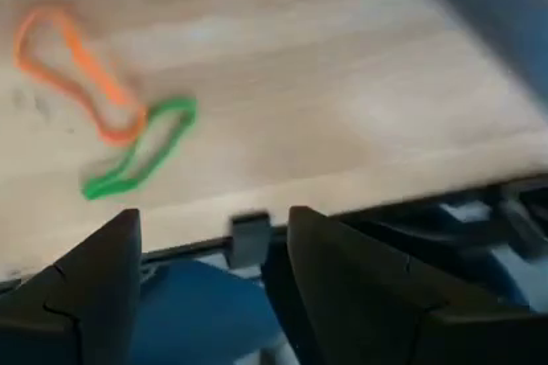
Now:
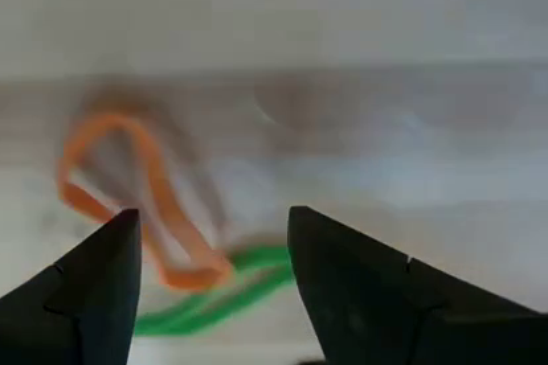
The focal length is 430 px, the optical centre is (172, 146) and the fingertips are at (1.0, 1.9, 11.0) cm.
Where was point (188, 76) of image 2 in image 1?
out of view
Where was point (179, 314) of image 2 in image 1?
[123, 166]
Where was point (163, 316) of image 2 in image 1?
[111, 170]
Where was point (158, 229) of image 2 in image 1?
[90, 93]
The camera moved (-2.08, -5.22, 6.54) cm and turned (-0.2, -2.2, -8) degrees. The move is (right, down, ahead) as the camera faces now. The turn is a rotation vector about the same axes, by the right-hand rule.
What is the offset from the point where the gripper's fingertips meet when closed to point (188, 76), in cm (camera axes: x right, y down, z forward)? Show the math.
Same point in image 1: out of view, so can't triangulate
Estimated depth ≈ 9.4 cm
Right of the camera = (x - centre x) · depth / focal length = (188 - 172) · 9.4 / 430 = 0.3 cm
Down from the camera = (y - centre y) · depth / focal length = (76 - 146) · 9.4 / 430 = -1.5 cm
From the fingertips = (right, down, depth) - fingertips = (0.3, -1.5, 9.4) - (1.0, 1.9, 11.0) = (-0.7, -3.4, -1.6) cm
Between the fingers? no
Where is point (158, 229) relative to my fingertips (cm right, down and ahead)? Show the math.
Same point in image 1: (90, 93)
Lens distortion: small
Without the rotation = (90, 93) rotated by (0.2, 2.2, 8) degrees = (115, 82)
Shift in y = 82 - 229 = -147 px
Pixels from centre = 82 - 146 = -64 px
Depth = (focal length · move down - pixels from centre · move ahead) / shift = (430 · (-5.22) - (-64) · 6.54) / (-147) = (-2244.6 - (-418.56)) / (-147) = -1826.04 / (-147) = 12.4 cm
Right of the camera = (x - centre x) · depth / focal length = (158 - 172) · 12.4 / 430 = -0.4 cm
Down from the camera = (y - centre y) · depth / focal length = (229 - 146) · 12.4 / 430 = 2.4 cm
From the fingertips = (right, down, depth) - fingertips = (-0.4, 2.4, 12.4) - (1.0, 1.9, 11.0) = (-1.4, 0.5, 1.4) cm
Between the fingers? maybe
